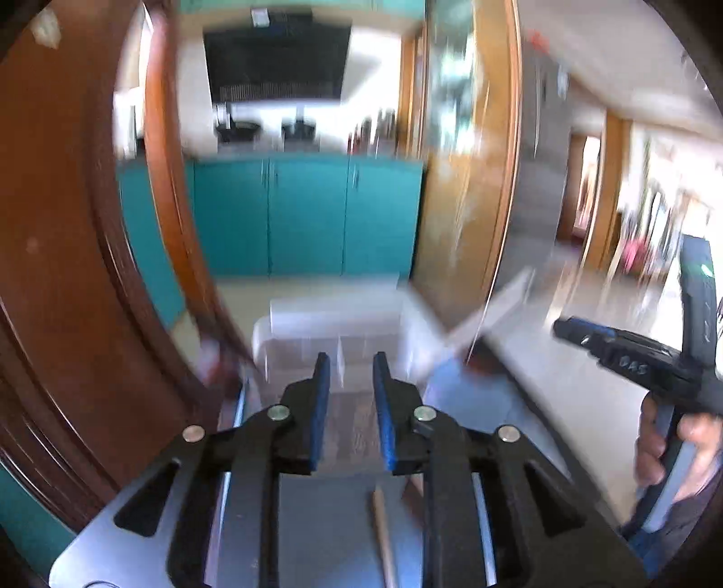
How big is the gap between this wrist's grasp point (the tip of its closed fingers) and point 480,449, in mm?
76

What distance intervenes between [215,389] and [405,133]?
6.654ft

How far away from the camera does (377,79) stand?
1.620 meters

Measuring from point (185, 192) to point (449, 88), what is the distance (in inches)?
58.99

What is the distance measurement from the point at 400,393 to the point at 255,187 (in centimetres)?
149.0

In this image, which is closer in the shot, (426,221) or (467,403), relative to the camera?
(467,403)

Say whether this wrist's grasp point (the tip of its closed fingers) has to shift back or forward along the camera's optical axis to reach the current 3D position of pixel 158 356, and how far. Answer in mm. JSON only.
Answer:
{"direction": "forward", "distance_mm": 36}

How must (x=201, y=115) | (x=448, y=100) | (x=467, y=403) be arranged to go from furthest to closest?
(x=201, y=115)
(x=448, y=100)
(x=467, y=403)

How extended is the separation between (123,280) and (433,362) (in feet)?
0.832

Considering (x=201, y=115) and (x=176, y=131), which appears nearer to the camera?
(x=176, y=131)

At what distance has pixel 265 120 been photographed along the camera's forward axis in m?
1.580

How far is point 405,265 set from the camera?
170.6 centimetres

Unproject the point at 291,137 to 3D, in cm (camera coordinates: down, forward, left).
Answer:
(-94.2, 146.8, 35.8)

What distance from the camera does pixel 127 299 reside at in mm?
139

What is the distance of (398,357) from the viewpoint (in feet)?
0.850

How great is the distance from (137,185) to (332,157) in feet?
3.213

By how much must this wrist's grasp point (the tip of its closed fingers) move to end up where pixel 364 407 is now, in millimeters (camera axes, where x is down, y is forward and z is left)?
(52, 67, -11)

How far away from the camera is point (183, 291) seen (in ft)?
0.827

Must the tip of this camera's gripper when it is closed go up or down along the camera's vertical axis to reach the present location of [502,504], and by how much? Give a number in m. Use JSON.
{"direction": "down", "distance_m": 0.018}

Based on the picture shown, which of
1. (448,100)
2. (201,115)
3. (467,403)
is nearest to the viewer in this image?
(467,403)

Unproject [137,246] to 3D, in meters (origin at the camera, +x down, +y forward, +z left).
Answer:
(-0.170, 0.785, 0.784)

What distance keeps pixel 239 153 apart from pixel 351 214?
2.339 ft

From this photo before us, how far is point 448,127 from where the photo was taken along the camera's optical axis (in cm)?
119.7

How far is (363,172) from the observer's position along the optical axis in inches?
55.77

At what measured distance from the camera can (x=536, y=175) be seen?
1.375 m

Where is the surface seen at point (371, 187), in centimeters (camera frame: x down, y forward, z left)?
(-58.0, 146.0, -11.7)

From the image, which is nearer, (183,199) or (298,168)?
(183,199)
